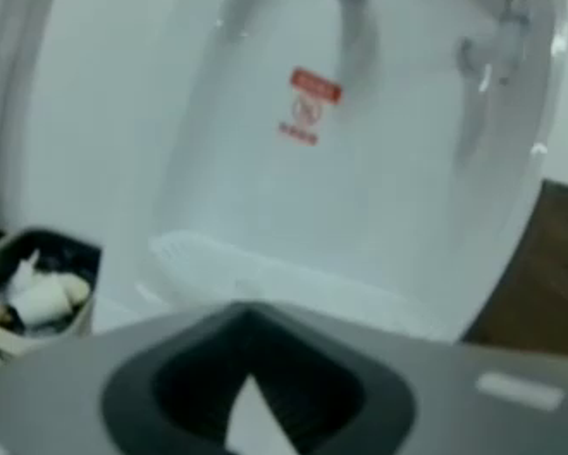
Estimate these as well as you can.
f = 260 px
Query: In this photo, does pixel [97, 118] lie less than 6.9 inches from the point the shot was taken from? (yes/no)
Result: no
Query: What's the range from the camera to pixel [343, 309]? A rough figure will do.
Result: about 7 inches
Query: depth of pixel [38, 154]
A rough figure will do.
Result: about 15 inches
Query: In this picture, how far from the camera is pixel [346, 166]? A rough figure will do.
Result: about 7 inches
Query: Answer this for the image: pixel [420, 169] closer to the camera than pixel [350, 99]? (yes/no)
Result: no
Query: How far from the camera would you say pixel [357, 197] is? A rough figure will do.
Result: about 7 inches
